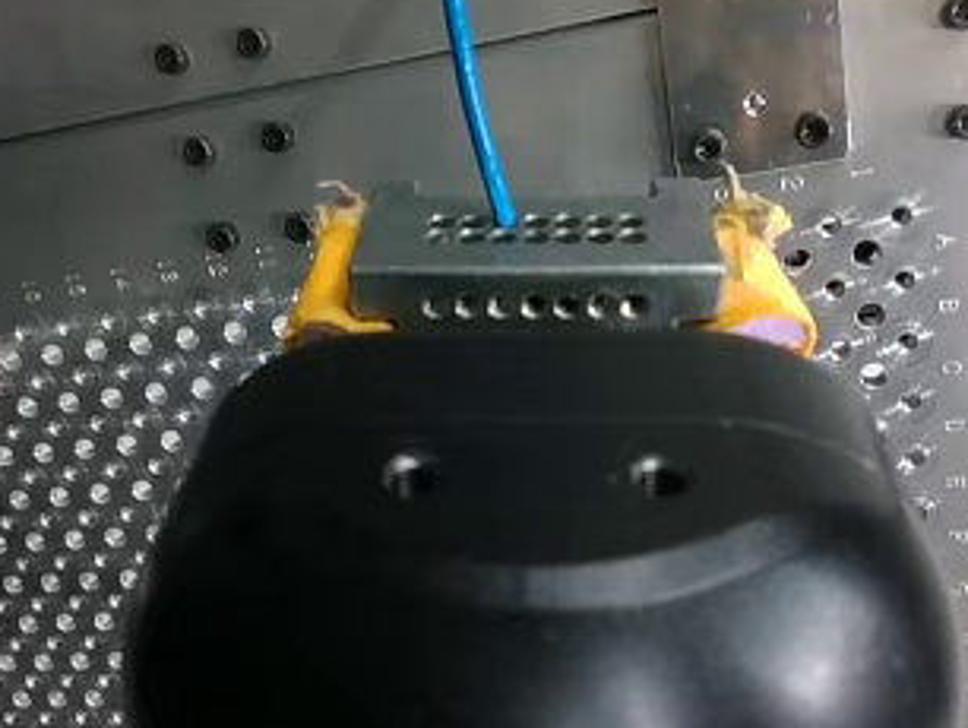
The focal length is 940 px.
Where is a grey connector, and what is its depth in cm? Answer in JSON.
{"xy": [539, 289], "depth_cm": 12.0}
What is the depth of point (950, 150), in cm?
28.0
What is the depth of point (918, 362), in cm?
30.3
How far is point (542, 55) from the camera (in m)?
0.30
